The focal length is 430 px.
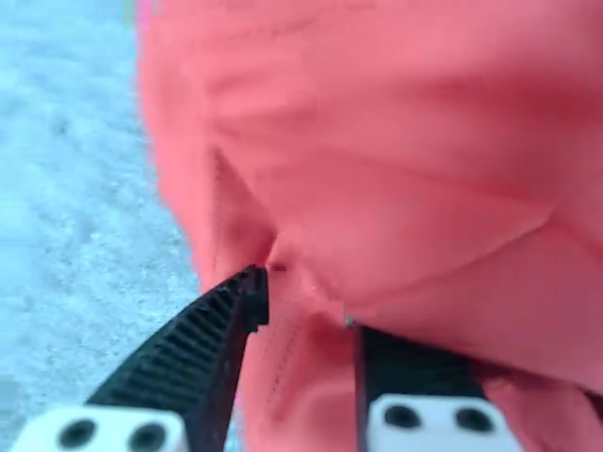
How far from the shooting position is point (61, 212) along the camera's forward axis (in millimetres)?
136

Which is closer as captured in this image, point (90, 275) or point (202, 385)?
point (202, 385)

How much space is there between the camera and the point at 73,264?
0.484ft

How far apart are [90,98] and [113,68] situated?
11 millimetres

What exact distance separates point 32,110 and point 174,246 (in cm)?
5.5

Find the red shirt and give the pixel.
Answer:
(377, 141)

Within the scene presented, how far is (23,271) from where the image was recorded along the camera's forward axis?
152 millimetres

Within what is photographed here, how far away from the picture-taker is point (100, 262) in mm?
146

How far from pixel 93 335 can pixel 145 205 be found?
68 mm

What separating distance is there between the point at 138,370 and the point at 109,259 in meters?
0.07

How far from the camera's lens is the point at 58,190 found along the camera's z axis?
0.13m

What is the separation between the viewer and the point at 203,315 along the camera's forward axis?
106mm

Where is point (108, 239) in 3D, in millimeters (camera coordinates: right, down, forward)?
(-61, 6, 141)

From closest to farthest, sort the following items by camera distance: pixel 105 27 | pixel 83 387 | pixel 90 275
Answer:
pixel 105 27 < pixel 90 275 < pixel 83 387

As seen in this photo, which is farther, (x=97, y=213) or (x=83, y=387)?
(x=83, y=387)

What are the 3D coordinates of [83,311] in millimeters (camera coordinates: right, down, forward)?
(-79, 34, 160)

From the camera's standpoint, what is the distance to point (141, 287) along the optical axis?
0.15 metres

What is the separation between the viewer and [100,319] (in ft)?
0.53
